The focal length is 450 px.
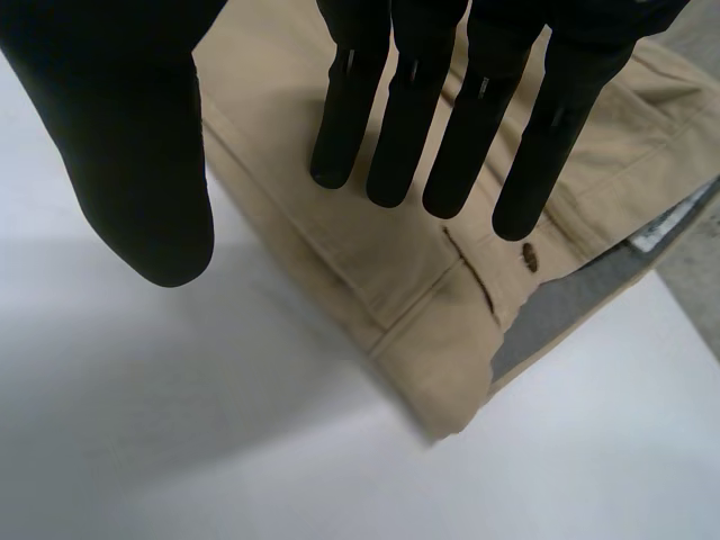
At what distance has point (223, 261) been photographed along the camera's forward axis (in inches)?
5.99

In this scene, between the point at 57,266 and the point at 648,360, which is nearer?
the point at 57,266

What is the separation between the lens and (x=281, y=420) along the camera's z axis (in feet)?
0.442

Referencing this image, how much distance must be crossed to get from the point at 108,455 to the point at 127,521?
0.62 inches

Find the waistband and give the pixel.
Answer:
(336, 235)

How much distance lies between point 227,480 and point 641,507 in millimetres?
219

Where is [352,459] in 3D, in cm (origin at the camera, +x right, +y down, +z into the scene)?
(-0.1, 6.2, 14.2)

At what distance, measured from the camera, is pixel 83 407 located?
0.109m

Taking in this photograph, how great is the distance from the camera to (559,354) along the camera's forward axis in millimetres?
254

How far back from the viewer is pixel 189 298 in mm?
138

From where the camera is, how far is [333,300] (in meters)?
0.163

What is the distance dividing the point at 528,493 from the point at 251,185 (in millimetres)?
166

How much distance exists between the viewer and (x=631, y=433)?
258 millimetres

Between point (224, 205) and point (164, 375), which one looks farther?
point (224, 205)

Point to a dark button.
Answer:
(529, 255)

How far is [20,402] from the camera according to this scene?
0.337 feet

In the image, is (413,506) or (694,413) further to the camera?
(694,413)

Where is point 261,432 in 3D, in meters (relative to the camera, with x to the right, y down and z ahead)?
(-0.028, 0.049, 0.129)

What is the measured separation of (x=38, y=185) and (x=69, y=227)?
0.016 metres
